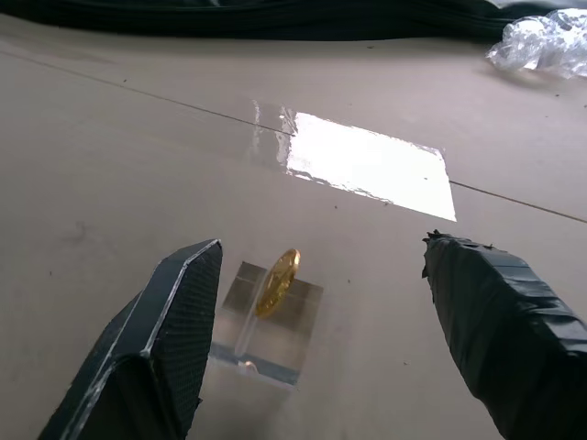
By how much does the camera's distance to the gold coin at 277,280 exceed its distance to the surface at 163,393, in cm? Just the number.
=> 7.2
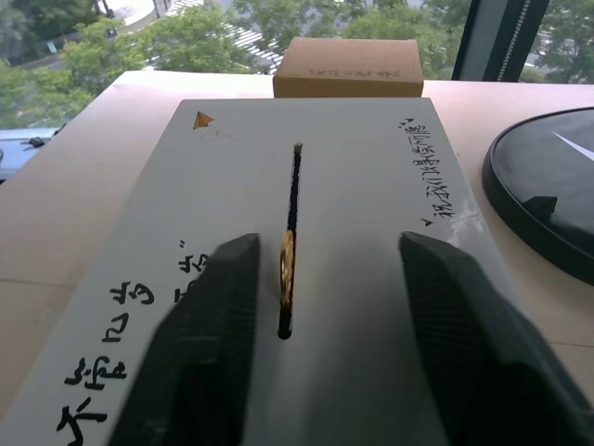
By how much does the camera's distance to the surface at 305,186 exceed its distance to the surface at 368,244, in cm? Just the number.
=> 2.1
